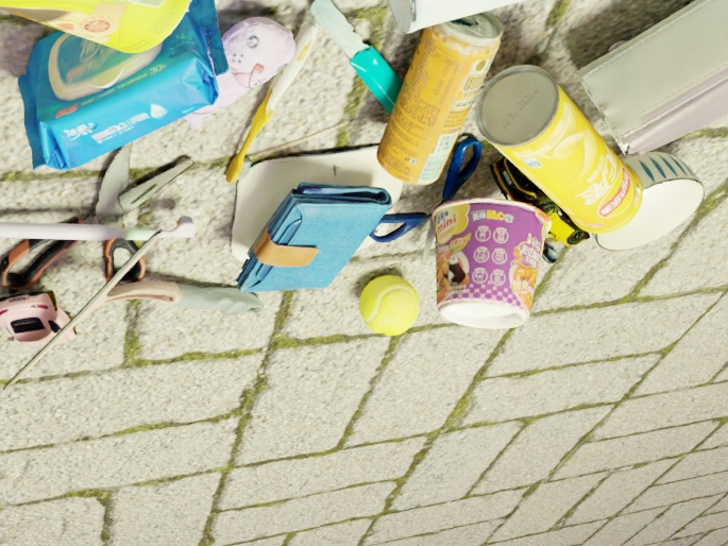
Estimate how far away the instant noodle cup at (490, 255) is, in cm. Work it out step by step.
Edge pixels: (490, 198), (490, 328)
Physical span across the line of sight: about 12.2 cm
Apparent span = 328 - 198 = 130 px
Focal length: about 980 px
Depth = focal length * physical span / apparent span = 980 * 12.2 / 130 = 92.0 cm
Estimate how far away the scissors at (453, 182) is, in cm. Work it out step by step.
Edge pixels: (481, 142), (383, 242)
Physical span across the line of sight: about 13.5 cm
Apparent span = sqrt((481 - 383)^2 + (242 - 142)^2) = 140 px
Depth = focal length * physical span / apparent span = 980 * 13.5 / 140 = 94.5 cm
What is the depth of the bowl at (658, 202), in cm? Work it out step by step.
Edge pixels: (597, 242), (701, 183)
Physical span across the line of sight: about 12.2 cm
Apparent span = sqrt((701 - 597)^2 + (242 - 183)^2) = 120 px
Depth = focal length * physical span / apparent span = 980 * 12.2 / 120 = 99.6 cm
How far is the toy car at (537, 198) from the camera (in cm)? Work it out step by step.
Edge pixels: (492, 164), (578, 243)
Physical span across the line of sight: about 11.5 cm
Apparent span = sqrt((578 - 492)^2 + (243 - 164)^2) = 117 px
Depth = focal length * physical span / apparent span = 980 * 11.5 / 117 = 96.3 cm
